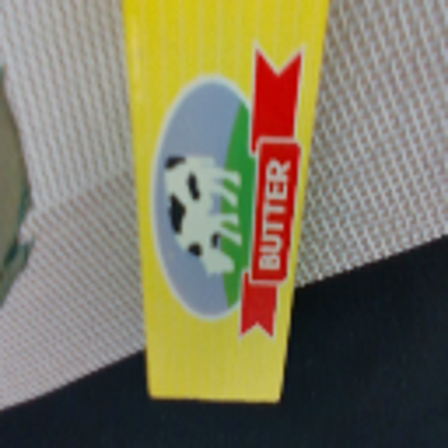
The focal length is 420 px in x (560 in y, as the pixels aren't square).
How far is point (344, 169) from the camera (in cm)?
12.3
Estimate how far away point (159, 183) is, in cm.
9.4
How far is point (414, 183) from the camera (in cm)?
12.5
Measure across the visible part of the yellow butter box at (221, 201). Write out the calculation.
Real span ≈ 3.7 cm
Edges: (138, 201), (302, 201)
Apparent span = 302 - 138 = 164 px
